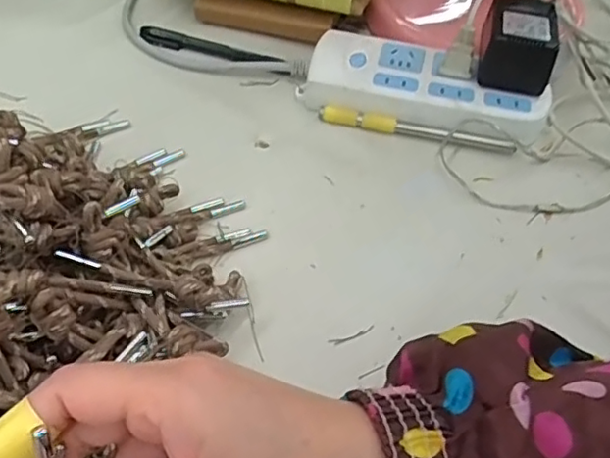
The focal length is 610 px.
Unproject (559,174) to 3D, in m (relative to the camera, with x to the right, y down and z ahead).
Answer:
(0.188, -0.040, 0.449)

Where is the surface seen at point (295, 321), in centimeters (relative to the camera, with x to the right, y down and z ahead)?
(-0.5, 5.5, 36.1)

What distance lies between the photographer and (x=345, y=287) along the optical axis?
1.245ft

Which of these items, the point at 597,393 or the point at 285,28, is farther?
the point at 285,28

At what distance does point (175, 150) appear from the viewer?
44.8 centimetres

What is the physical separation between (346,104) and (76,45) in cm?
23.4

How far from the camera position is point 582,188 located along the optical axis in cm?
43.8

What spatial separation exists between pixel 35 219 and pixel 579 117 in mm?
386

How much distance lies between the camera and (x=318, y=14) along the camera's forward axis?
1.728 ft

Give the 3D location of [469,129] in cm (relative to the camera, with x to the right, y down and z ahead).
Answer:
(12.3, -7.4, 45.8)

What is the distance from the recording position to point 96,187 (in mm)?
358

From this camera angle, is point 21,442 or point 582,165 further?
point 582,165

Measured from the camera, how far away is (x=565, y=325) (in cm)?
36.1

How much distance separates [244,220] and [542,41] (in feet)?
0.799

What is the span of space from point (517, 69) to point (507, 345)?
0.932 feet

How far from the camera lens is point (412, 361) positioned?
0.812 ft

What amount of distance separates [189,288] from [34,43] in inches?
12.21

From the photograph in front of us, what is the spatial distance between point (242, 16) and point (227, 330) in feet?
0.990

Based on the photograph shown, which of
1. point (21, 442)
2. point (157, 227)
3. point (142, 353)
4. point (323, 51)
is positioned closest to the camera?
point (21, 442)

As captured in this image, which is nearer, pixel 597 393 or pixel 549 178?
pixel 597 393

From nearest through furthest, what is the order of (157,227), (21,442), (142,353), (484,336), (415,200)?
1. (21,442)
2. (484,336)
3. (142,353)
4. (157,227)
5. (415,200)

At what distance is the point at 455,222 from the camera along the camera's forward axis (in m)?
0.413

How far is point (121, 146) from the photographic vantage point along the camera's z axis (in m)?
0.446
